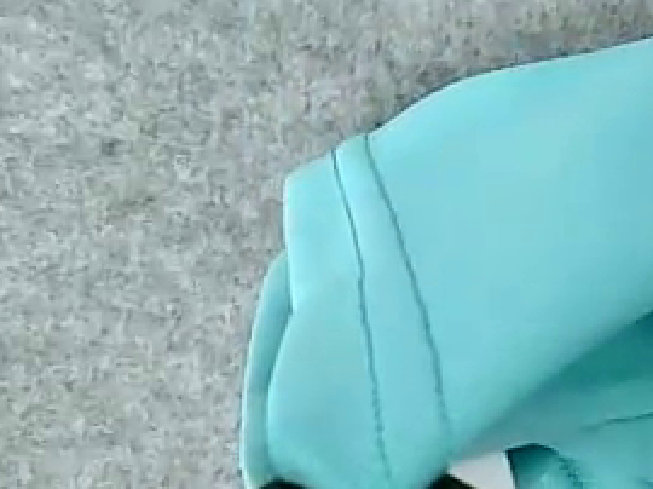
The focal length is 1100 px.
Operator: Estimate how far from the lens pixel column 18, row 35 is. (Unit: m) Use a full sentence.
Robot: From the lens, pixel column 18, row 35 is about 0.259 meters away.
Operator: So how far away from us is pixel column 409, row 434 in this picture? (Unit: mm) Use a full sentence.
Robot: Looking through the camera, pixel column 409, row 434 is about 134 millimeters away.
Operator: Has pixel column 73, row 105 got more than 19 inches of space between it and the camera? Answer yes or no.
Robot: no
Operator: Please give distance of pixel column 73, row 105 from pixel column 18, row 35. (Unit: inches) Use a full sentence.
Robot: As the crow flies, pixel column 73, row 105 to pixel column 18, row 35 is 0.8 inches.
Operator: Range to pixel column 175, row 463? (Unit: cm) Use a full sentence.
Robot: From where the picture was taken, pixel column 175, row 463 is about 26.5 centimeters away.
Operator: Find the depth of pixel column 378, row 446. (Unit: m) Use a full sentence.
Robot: In this image, the depth of pixel column 378, row 446 is roughly 0.132 meters.
